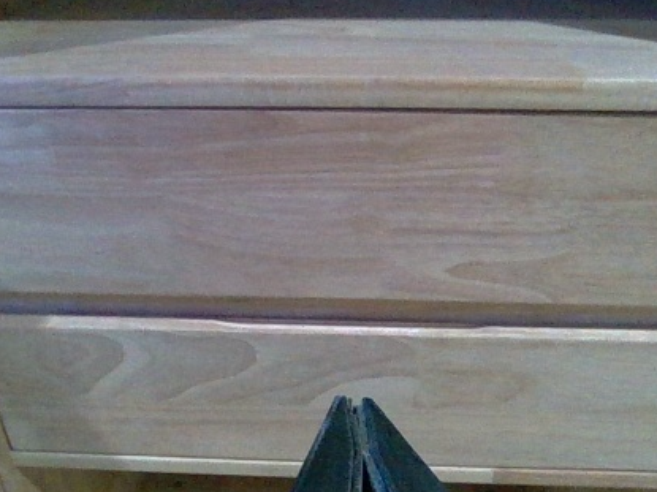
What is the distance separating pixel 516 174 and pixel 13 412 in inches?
16.51

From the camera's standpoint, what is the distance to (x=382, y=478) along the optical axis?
0.253ft

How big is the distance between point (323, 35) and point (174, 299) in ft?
0.694

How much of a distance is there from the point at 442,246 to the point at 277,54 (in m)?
0.157

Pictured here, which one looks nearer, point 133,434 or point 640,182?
point 640,182

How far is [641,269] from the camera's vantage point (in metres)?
0.411

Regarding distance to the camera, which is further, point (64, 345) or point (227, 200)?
point (64, 345)

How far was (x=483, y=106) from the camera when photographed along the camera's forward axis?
35.6 cm

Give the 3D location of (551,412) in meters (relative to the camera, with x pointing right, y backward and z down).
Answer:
(0.167, -0.473, 0.125)

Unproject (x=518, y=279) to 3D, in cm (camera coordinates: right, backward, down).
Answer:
(12.3, -41.5, 2.2)

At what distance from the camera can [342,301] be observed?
0.432m

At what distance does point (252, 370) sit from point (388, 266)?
0.432 ft

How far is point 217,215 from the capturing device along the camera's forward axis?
15.42 inches

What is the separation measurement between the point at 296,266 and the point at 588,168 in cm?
18.4

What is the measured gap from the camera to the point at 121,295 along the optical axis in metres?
0.432

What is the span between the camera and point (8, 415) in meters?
0.490

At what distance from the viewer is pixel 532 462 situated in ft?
1.646

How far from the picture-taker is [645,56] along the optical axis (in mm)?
399

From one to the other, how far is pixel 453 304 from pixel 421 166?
0.110m

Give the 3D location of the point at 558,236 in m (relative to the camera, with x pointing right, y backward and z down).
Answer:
(0.142, -0.399, -0.006)
